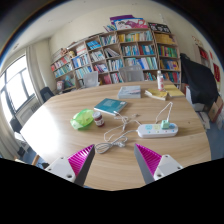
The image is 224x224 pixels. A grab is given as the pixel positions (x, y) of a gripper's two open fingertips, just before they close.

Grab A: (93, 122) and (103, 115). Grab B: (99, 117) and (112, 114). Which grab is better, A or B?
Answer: A

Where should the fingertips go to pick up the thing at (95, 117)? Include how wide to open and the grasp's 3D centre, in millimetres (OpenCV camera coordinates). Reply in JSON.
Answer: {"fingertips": [[92, 120], [103, 115]], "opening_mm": 77, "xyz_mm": [-89, 38, 538]}

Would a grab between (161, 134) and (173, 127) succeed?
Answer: No

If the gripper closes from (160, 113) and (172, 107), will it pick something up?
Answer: Yes

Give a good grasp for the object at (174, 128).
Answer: [[163, 115], [174, 110]]

